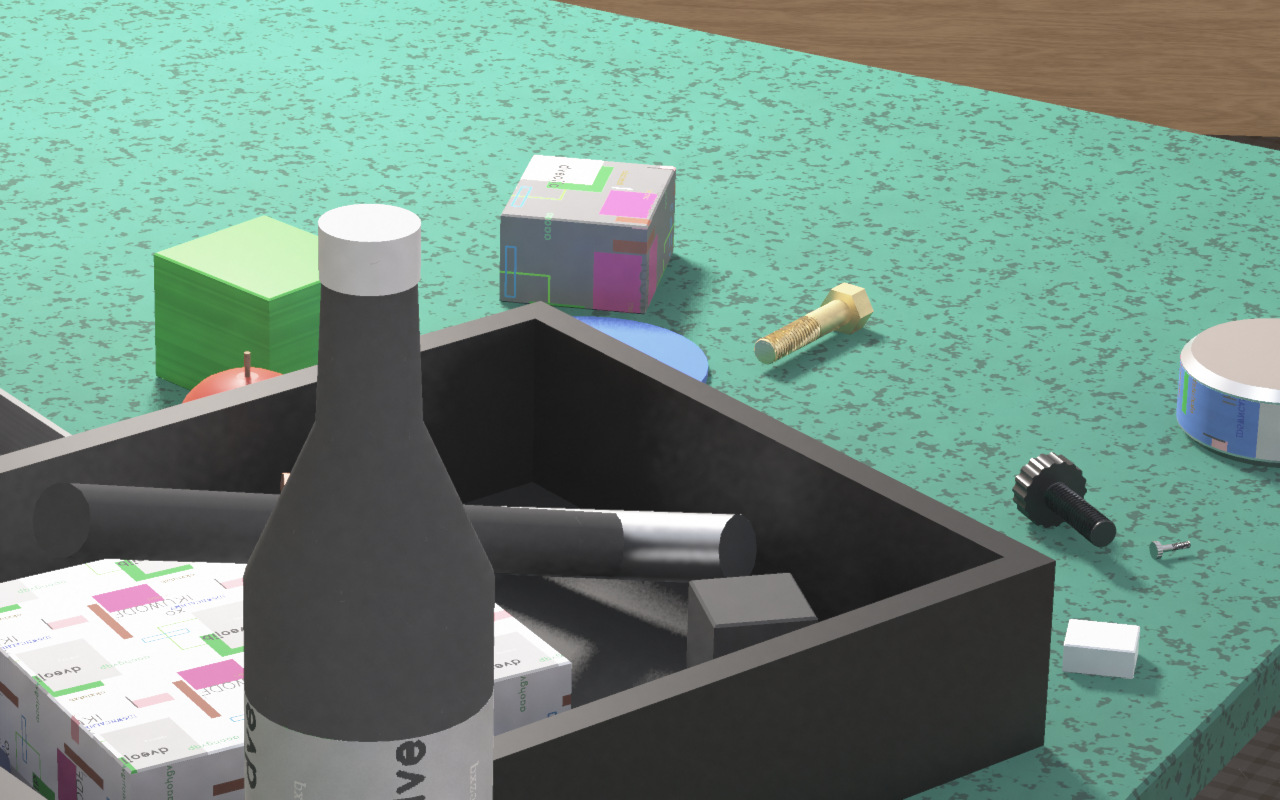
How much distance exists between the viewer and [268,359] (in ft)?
6.56

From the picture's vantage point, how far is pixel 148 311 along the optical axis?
2119 millimetres

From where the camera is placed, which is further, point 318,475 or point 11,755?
point 11,755

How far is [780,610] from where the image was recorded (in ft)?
5.80

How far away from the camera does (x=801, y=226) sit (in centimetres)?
223.1

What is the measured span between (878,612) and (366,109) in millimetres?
733

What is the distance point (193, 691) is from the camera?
165.7 centimetres

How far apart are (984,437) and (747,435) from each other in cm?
20.6

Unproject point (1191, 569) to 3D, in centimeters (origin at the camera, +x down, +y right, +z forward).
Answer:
(6.7, 21.8, 190.5)

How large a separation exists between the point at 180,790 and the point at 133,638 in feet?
0.31

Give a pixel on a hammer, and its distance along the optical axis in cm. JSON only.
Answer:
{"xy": [499, 530], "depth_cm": 176.1}

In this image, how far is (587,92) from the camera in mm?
2388

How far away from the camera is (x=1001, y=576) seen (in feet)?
5.65

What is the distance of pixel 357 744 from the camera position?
4.709ft

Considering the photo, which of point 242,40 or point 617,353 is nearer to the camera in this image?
point 617,353

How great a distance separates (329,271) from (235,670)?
0.994 ft

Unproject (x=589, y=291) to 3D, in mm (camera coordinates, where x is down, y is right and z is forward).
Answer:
(-48, -22, 2129)

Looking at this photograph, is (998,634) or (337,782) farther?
(998,634)
